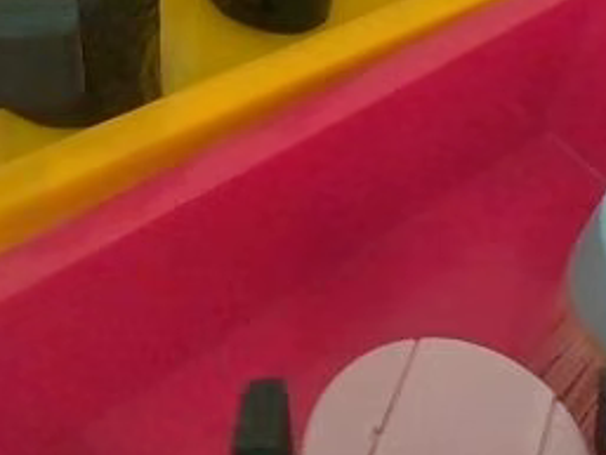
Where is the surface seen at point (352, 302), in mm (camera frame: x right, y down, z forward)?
(14, 21, 256)

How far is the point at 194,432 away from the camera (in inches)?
9.07

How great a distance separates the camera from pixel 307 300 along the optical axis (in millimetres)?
255

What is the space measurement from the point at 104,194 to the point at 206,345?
2.30 inches

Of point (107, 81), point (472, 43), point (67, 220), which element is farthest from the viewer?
point (107, 81)

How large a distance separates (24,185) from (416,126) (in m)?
0.099

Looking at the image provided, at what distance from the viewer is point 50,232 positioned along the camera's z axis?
18.1cm

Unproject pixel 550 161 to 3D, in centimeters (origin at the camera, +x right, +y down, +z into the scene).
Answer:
(8.1, -2.1, 29.5)

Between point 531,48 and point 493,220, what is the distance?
0.177ft

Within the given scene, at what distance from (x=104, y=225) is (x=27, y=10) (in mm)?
66

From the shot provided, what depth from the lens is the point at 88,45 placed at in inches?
9.87

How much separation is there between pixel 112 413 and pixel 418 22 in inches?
4.83

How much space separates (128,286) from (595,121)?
0.162m

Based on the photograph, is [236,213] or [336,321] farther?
[336,321]

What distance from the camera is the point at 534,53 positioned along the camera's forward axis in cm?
25.7

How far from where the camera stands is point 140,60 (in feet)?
0.873

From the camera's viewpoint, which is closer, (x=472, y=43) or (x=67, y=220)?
(x=67, y=220)

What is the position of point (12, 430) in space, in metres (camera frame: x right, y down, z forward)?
(-0.061, 0.043, 0.206)

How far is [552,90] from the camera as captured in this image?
0.935 ft

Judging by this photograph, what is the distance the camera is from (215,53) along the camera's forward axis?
12.27 inches

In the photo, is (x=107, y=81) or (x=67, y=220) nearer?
(x=67, y=220)

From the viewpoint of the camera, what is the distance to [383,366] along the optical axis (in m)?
0.139

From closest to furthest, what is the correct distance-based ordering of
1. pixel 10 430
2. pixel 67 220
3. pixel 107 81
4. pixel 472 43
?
pixel 67 220 < pixel 10 430 < pixel 472 43 < pixel 107 81
